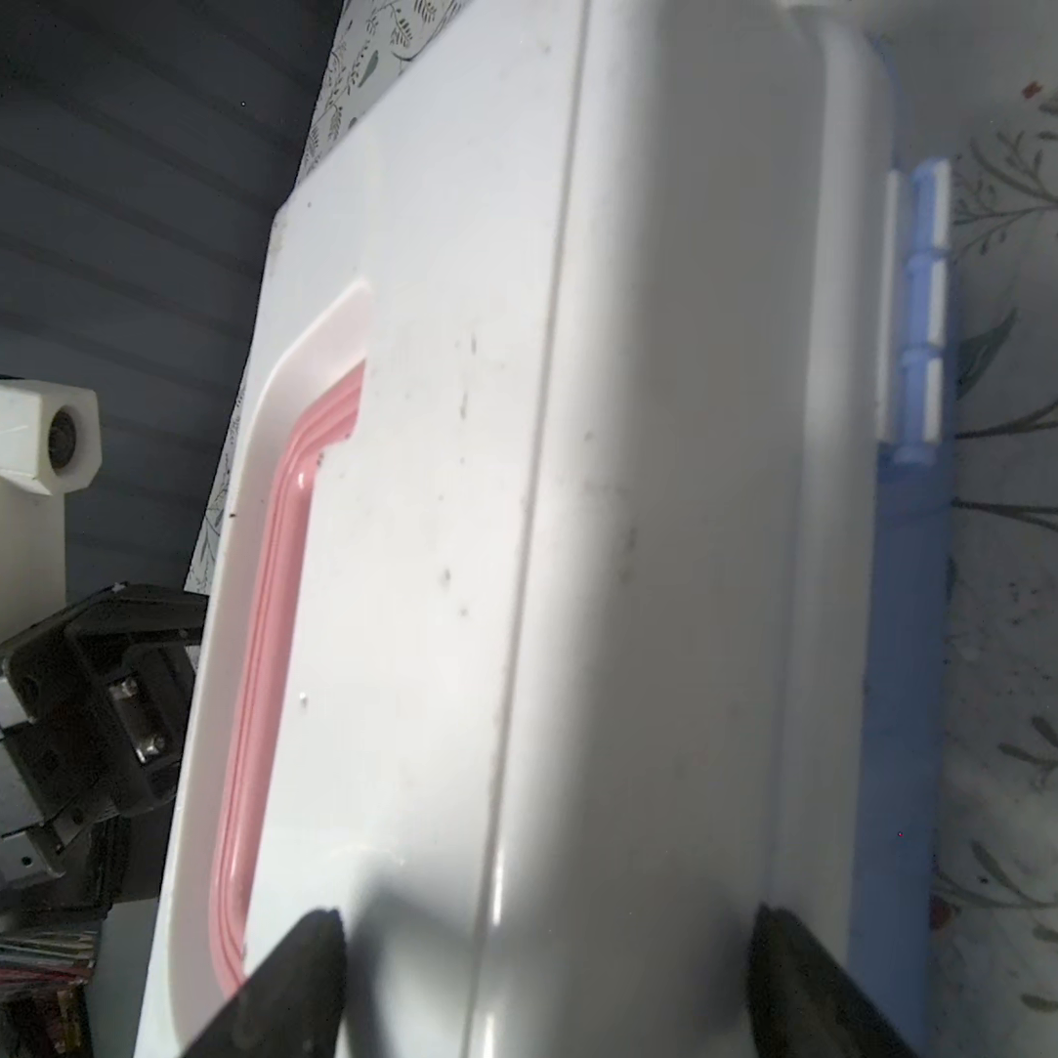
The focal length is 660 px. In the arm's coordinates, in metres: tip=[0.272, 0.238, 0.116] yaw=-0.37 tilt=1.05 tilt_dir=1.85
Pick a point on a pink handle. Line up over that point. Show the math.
Pink handle: at (286, 502)
Where the gripper would land: (543, 947)
Gap right in the picture ≈ -0.073 m
Gap up in the picture ≈ 0.082 m
Picture right, in the arm's axes = (cos(yaw), sin(yaw)) = (cos(-0.37), sin(-0.37)) = (0.932, -0.362)
Picture up, in the arm's axes = (-sin(yaw), cos(yaw)) = (0.362, 0.932)
Move = gap right × picture right + gap up × picture up = -0.073 × (0.932, -0.362) + 0.082 × (0.362, 0.932) = (-0.038, 0.103) m
Goal = tip + move = (0.272, 0.238) + (-0.038, 0.103) = (0.234, 0.341) m
Length of the move = √((-0.038)² + 0.103²) = 0.110 m
Lined up already (within 0.02 m)? 0.110 ≥ 0.02, so no
